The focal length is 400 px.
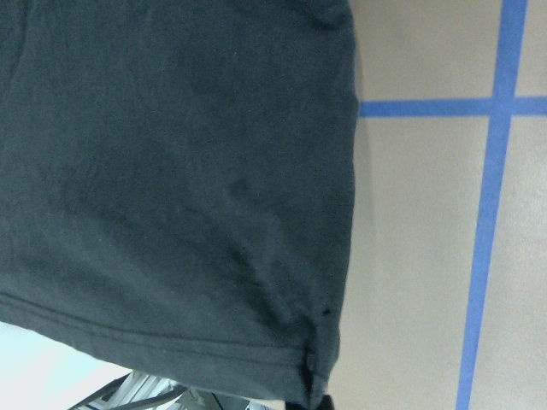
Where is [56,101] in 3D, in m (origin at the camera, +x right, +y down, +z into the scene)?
(-0.152, -0.071, 0.275)

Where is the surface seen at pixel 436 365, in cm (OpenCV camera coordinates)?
(12.9, 12.9, 31.4)

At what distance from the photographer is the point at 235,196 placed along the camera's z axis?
9.26 inches

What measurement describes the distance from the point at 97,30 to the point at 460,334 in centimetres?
32.2

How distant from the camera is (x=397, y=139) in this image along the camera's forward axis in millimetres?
227

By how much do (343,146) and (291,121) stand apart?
0.03m

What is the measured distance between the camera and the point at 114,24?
244 millimetres

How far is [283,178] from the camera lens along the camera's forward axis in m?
0.23

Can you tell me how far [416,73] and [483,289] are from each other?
14.8 cm

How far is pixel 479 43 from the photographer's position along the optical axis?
184mm

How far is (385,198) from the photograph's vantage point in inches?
9.88

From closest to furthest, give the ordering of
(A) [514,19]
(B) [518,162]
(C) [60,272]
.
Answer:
(A) [514,19] < (B) [518,162] < (C) [60,272]

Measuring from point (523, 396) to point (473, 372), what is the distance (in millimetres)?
38

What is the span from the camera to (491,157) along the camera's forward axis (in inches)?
8.25

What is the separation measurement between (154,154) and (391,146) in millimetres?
147

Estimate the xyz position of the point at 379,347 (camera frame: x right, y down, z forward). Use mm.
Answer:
(88, 121, 332)

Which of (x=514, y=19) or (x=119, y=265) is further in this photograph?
(x=119, y=265)

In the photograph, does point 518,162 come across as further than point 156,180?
No

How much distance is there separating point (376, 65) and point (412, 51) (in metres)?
0.02

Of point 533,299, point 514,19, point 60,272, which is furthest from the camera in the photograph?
point 60,272

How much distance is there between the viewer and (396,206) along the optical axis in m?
0.25

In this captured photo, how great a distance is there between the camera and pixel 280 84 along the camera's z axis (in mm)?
218

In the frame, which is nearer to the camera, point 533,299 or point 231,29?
point 231,29
